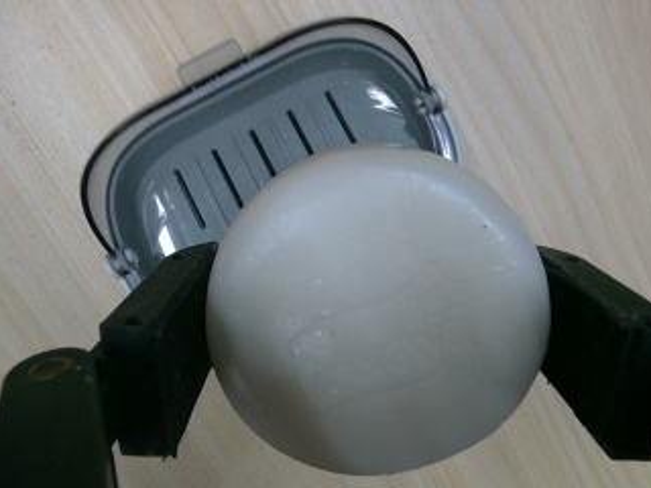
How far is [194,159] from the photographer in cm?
18.9

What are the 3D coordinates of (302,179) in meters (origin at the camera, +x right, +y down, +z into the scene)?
(-0.004, -0.011, 0.077)

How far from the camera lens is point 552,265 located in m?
0.09

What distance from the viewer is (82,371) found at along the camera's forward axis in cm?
6.3

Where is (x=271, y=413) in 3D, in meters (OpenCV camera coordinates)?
(-0.010, 0.032, 0.082)

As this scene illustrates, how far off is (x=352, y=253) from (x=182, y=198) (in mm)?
135

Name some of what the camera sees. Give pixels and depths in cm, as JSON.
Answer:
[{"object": "grey oval plastic soap dish", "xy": [204, 153], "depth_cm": 18.9}, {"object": "round white soap", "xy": [377, 314], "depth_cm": 7.6}]

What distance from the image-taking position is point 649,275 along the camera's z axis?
0.23 m

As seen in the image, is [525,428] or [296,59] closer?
[296,59]

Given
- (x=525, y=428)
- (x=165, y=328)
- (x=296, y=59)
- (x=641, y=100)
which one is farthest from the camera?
(x=525, y=428)

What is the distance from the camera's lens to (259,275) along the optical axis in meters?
0.08

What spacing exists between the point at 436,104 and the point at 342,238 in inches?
5.62

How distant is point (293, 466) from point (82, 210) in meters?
0.16

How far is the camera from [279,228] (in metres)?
0.07

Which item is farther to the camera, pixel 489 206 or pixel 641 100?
pixel 641 100

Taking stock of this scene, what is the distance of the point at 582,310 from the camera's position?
3.03 inches

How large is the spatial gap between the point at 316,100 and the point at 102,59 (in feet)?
0.31

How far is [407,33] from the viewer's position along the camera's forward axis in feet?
0.64
